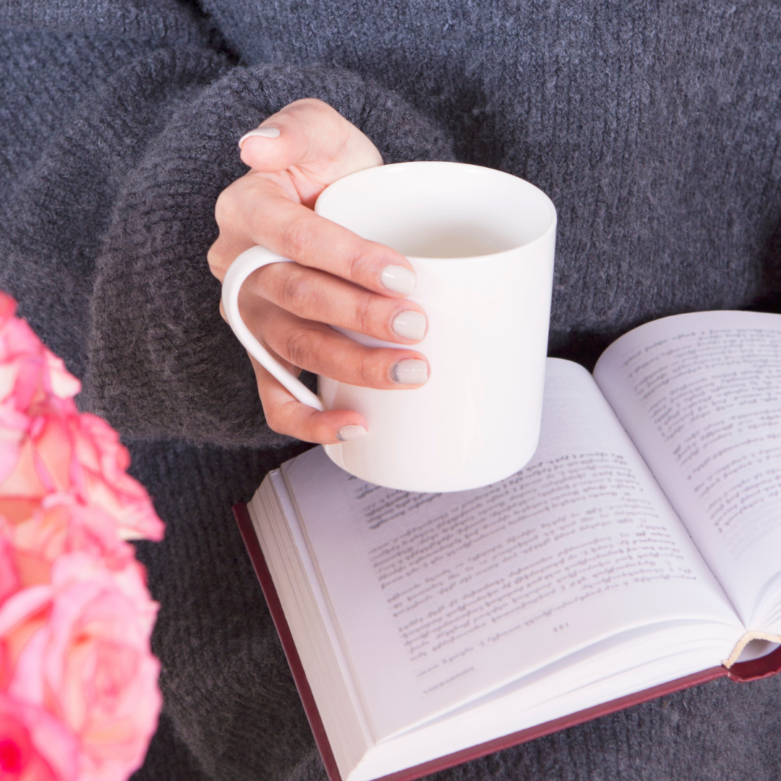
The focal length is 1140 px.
**Depth to the white ceramic mug at pixel (464, 314), please. Measure in inches. Return JSON.**
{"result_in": 14.2}

